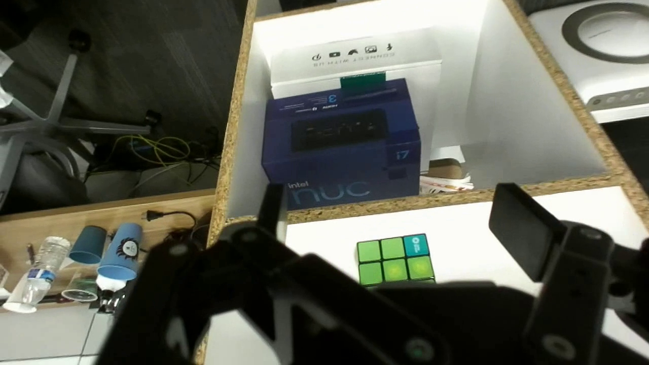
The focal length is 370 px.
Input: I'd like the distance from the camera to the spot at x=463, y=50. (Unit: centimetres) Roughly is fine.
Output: 46 centimetres
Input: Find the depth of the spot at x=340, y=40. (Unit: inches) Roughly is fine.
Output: 17 inches
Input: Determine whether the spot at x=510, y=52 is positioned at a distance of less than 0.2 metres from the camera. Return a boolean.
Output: False
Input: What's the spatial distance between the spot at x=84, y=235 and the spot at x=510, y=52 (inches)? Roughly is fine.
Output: 37 inches
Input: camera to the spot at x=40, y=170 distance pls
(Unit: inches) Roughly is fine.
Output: 39 inches
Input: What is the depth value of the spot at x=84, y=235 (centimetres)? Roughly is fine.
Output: 89 centimetres
